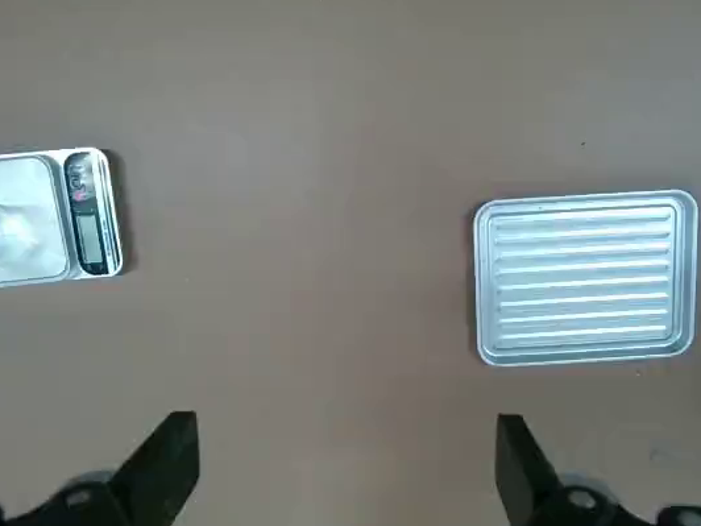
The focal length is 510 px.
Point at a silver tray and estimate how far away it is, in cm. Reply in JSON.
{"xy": [584, 278], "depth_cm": 60.2}
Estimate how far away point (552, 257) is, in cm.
59.8
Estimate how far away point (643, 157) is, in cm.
58.3
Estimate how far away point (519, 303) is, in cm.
60.7
